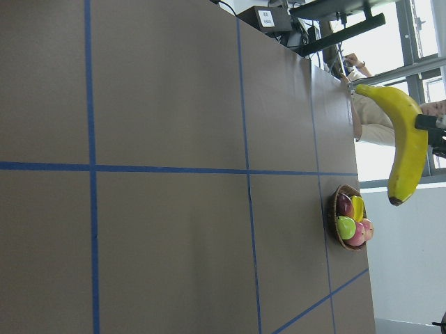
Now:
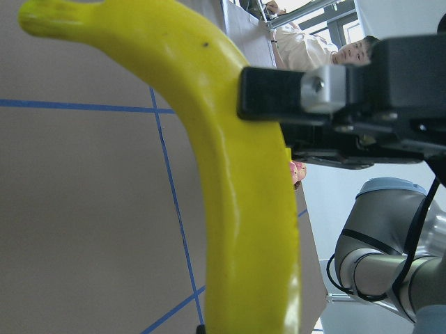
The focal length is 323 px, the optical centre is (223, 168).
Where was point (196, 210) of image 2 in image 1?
[269, 263]
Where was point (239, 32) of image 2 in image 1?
[322, 93]
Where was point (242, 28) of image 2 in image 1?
[326, 90]
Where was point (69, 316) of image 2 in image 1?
out of view
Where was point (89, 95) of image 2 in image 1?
[202, 160]
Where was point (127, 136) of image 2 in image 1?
[224, 194]
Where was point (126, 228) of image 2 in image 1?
[215, 276]
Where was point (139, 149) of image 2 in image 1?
[231, 206]
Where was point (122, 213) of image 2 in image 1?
[213, 263]
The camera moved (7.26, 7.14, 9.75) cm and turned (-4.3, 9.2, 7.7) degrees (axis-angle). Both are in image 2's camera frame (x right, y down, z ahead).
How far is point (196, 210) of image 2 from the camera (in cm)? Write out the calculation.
Same point in image 1: (269, 263)
Lens distortion: small
Without the rotation = (269, 263) rotated by (4.3, -9.2, -7.7) degrees = (227, 233)
Disparity in x = 227 - 196 = 31 px
Pixels from centre = 227 - 223 = 4 px
Depth = (focal length · move right - pixels from centre · move ahead) / disparity = (323 · 7.26 - 4 · 9.75) / 31 = (2344.98 - 39) / 31 = 2305.98 / 31 = 74.4 cm
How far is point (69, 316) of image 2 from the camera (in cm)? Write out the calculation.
Same point in image 1: out of view, so can't triangulate
Depth by eye ≈ 45.2 cm
